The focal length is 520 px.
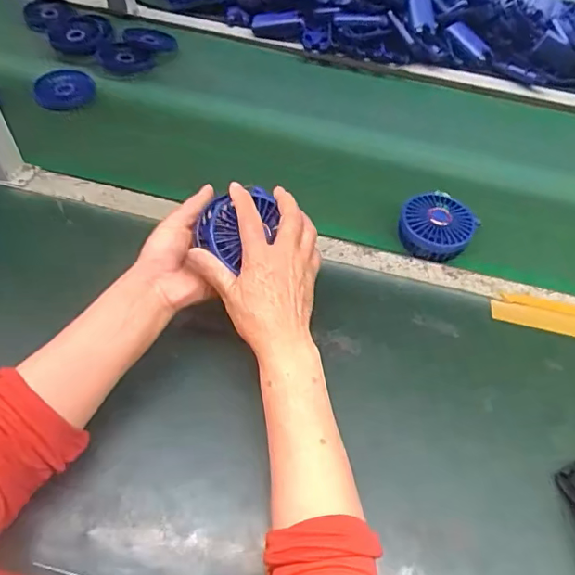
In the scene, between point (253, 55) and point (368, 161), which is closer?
point (368, 161)

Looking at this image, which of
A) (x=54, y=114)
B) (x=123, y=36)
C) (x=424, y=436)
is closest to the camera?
(x=424, y=436)

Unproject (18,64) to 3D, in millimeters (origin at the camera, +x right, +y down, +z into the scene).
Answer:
(-407, -337, 782)

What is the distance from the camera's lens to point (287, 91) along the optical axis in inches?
32.78

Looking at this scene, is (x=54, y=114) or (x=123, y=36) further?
(x=123, y=36)

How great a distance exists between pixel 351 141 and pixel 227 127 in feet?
0.621

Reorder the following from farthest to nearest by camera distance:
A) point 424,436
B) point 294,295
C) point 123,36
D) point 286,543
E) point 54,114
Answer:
point 123,36 → point 54,114 → point 424,436 → point 294,295 → point 286,543

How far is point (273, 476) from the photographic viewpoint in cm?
41.3

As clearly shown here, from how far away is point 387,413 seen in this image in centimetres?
53.0

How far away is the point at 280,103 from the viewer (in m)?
0.817

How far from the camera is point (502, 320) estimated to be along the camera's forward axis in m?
0.587

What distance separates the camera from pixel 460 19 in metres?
0.897

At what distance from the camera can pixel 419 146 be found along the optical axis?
770mm

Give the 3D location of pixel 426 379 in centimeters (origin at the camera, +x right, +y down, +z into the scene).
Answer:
(14.7, 9.8, 54.9)

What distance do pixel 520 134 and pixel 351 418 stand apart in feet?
1.743

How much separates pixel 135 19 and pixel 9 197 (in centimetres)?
43.2

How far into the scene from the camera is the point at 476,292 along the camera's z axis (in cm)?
60.9

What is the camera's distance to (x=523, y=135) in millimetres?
783

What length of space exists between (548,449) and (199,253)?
38.7 cm

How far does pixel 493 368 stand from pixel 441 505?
15.6 centimetres

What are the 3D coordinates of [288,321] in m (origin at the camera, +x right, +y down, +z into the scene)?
(0.001, 0.030, 0.452)

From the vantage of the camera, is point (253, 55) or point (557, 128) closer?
point (557, 128)

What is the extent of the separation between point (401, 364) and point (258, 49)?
634 millimetres
